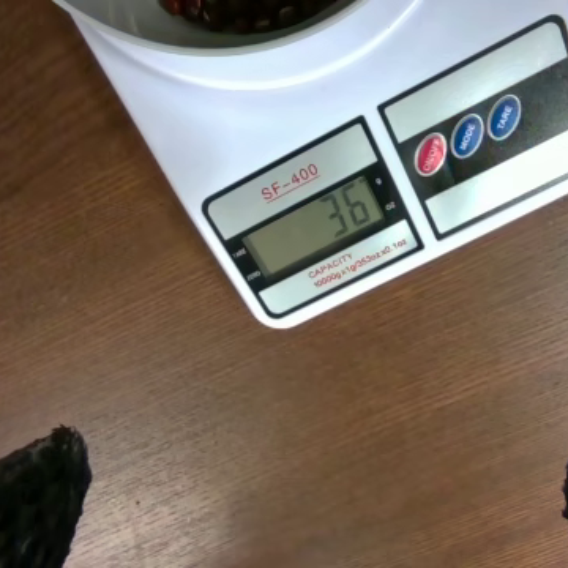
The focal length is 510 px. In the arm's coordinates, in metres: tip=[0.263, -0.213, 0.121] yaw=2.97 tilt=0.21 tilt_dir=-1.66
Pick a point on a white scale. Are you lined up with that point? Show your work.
White scale: at (358, 139)
Spot straight below the gripper: (340, 298)
Gap right in the image ~ 0.007 m
Gap up in the image ~ 0.062 m
Image right, in the arm's axes = (cos(yaw), sin(yaw)) = (cos(2.97), sin(2.97)) = (-0.985, 0.171)
Image up, in the arm's axes = (-sin(yaw), cos(yaw)) = (-0.171, -0.985)
Move = gap right * image right + gap up * image up = 0.007 * (-0.985, 0.171) + 0.062 * (-0.171, -0.985) = (-0.017, -0.060) m
Target = tip + move = (0.263, -0.213) + (-0.017, -0.060) = (0.246, -0.273) m
Length of the move = sqrt((-0.017)**2 + (-0.060)**2) = 0.062 m
Lined up (within 0.02 m)? 0.062 >= 0.02, so no
